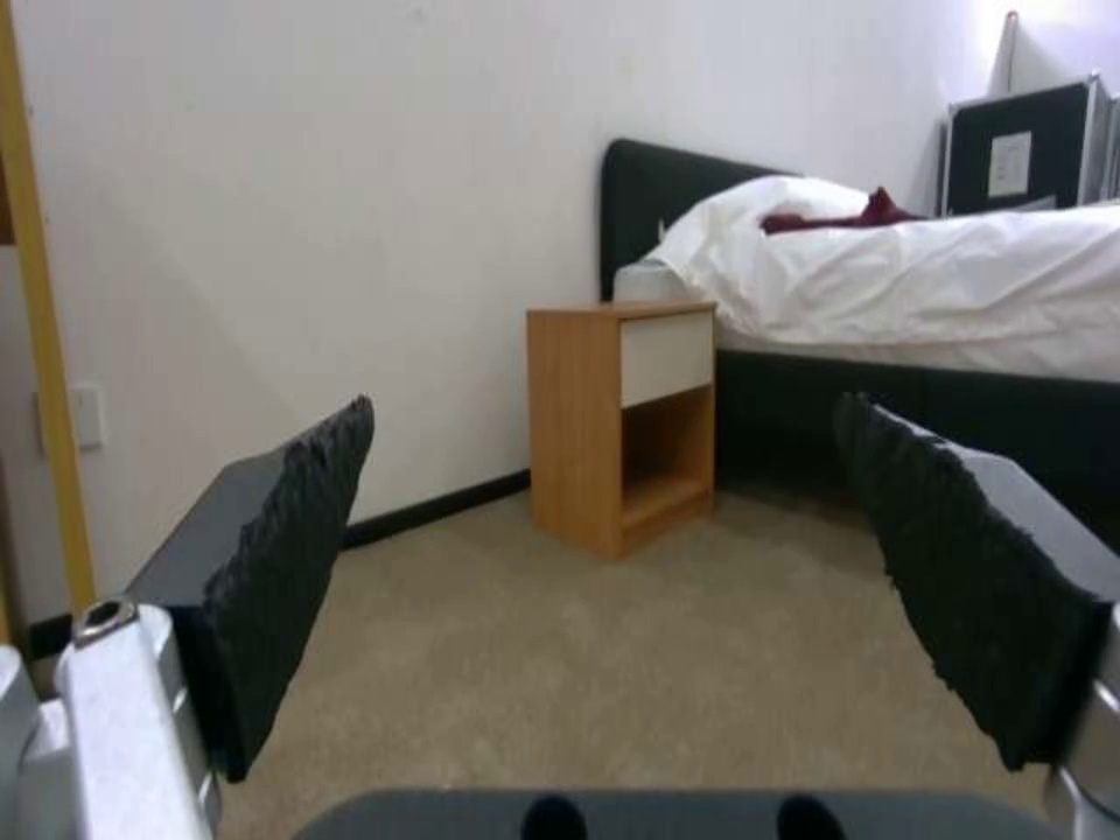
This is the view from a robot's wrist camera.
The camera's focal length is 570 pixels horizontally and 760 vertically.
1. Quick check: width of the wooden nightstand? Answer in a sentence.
It's about 48 centimeters across.
